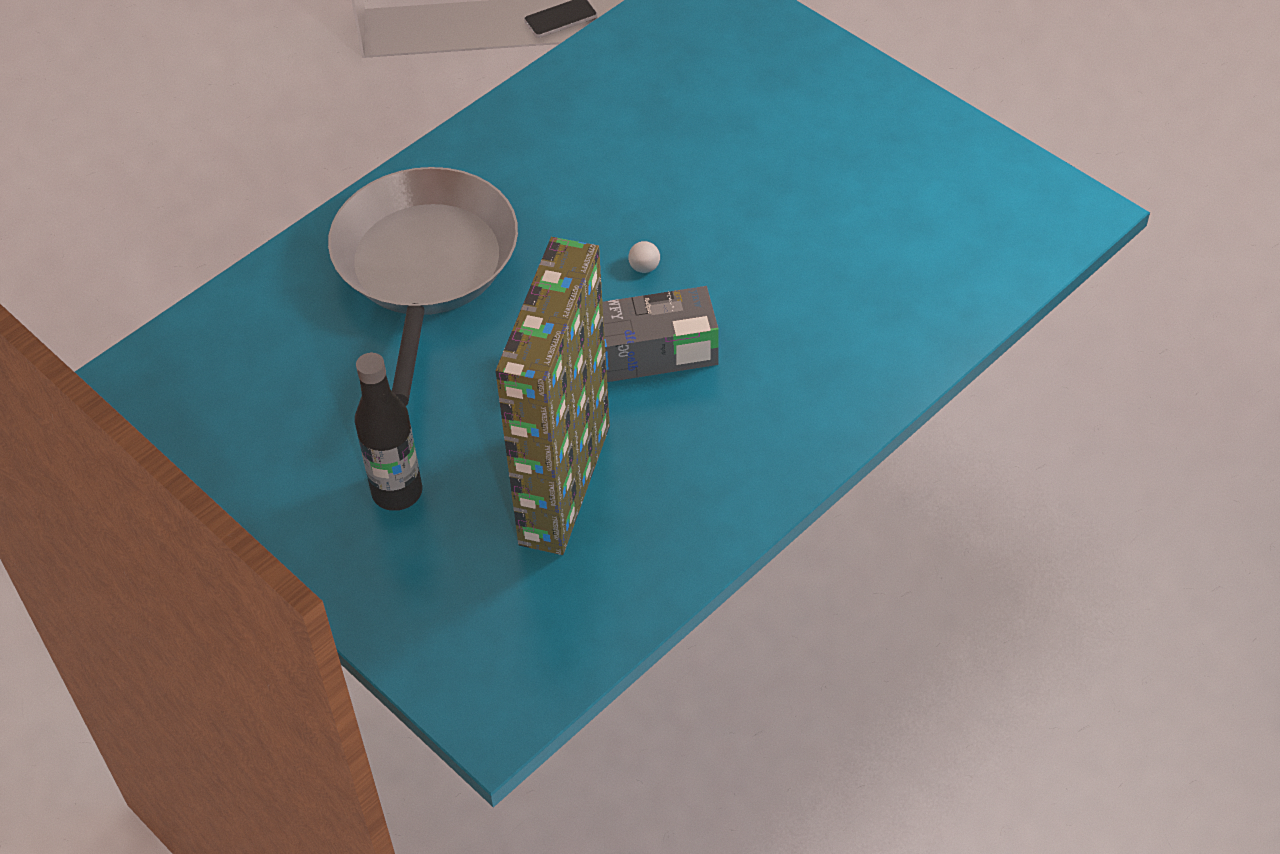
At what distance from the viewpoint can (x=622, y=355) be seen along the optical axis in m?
2.294

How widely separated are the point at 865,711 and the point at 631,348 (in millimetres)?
1049

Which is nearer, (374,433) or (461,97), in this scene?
(374,433)

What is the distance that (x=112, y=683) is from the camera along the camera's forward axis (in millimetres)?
2406

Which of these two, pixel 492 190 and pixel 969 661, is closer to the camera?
pixel 492 190

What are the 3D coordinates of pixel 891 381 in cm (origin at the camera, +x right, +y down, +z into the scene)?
(30.4, -5.5, 231.9)

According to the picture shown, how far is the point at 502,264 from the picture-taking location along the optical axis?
239.9 cm

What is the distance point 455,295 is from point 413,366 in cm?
17.2

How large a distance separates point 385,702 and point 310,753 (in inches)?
11.58

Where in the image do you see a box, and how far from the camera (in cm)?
(660, 333), 228.6 cm

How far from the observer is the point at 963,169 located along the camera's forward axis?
253.7cm

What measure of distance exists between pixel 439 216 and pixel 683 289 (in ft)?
1.230

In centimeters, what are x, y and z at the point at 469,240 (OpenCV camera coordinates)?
(-22.0, -24.0, 247.4)

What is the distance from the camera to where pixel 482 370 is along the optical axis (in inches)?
92.34

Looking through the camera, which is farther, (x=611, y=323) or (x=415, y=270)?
(x=415, y=270)

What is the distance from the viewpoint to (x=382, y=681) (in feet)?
6.828

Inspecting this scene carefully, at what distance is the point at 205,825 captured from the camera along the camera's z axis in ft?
8.347

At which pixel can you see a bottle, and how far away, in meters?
(385,438), 2.112 meters

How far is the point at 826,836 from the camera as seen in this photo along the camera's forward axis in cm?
296.4
